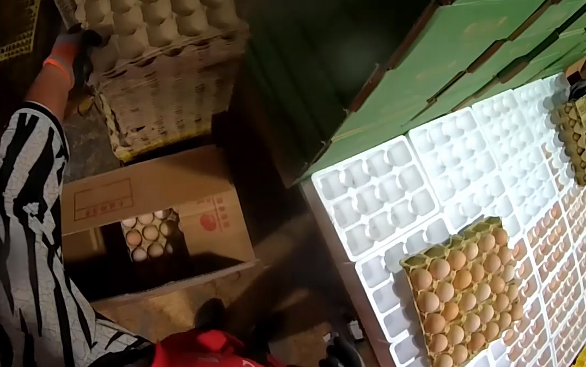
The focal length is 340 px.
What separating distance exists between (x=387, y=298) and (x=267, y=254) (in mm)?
798

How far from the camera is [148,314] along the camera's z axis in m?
1.163

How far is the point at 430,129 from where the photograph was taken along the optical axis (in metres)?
0.736

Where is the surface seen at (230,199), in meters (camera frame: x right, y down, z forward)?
(-0.149, 0.040, 0.788)

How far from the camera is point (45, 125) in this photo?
30.5 cm

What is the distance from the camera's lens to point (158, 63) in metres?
0.513

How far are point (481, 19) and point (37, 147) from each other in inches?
18.04

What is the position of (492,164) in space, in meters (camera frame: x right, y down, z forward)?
(0.519, -0.038, 0.759)

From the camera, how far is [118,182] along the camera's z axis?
709 mm

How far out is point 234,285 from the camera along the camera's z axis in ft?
4.462

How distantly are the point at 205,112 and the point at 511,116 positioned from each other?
2.892 feet

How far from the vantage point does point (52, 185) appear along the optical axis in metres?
0.303

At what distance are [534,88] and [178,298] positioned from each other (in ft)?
5.205

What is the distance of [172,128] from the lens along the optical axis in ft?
2.706

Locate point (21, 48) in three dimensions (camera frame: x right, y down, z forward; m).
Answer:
(-1.365, -0.631, 1.153)

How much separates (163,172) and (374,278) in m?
0.525

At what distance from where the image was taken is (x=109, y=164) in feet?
4.481
